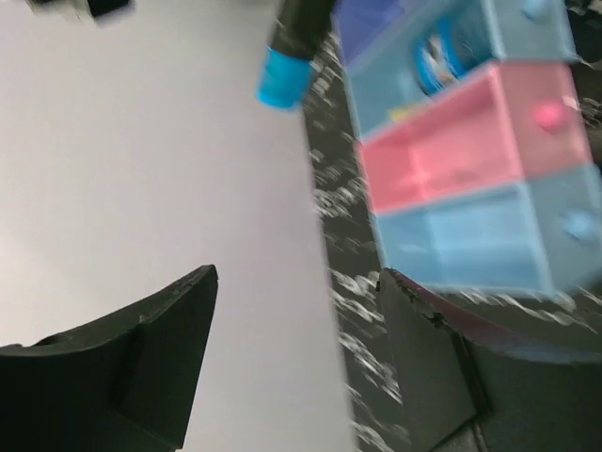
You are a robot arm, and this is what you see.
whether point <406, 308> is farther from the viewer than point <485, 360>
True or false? true
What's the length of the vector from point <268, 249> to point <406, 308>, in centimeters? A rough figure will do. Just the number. 50
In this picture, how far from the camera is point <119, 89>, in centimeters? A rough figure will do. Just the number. 52
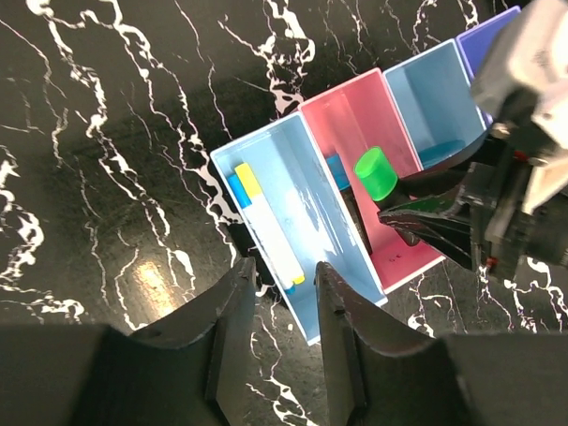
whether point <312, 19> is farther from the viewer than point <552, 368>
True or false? true
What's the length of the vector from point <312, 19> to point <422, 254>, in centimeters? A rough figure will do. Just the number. 24
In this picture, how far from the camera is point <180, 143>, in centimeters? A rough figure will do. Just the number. 33
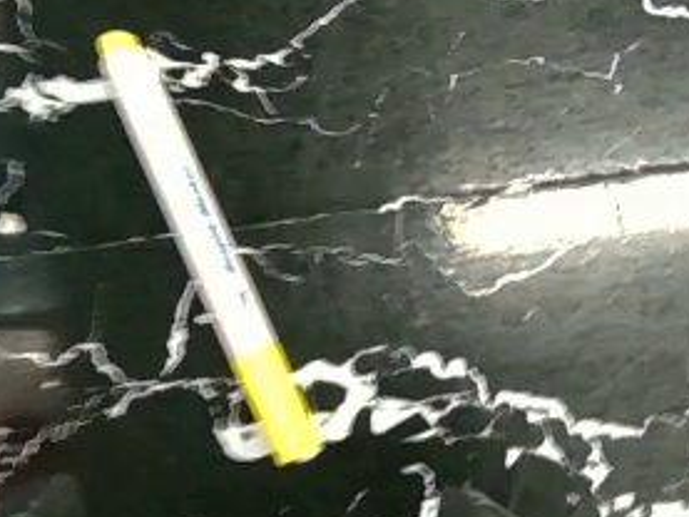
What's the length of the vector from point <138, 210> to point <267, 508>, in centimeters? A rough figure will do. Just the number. 9
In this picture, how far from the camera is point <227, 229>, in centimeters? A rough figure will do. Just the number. 26
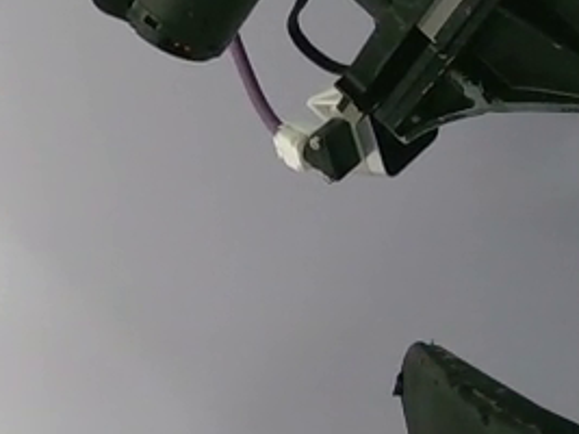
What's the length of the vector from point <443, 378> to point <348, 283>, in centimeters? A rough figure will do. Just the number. 50
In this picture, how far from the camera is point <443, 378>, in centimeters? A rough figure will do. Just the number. 13
